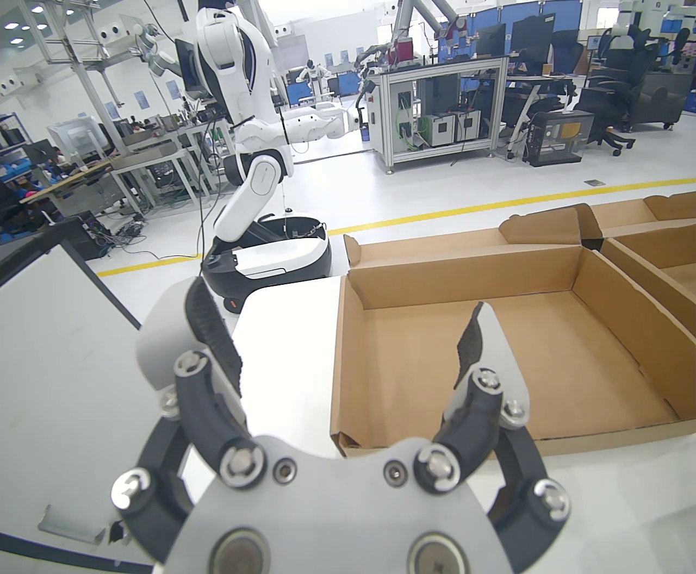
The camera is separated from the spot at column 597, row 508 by 0.18 m.
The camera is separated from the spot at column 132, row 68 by 3.76 m.
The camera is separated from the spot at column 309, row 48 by 4.04 m.
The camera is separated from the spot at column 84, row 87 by 2.71 m.
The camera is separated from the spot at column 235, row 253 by 1.38 m.
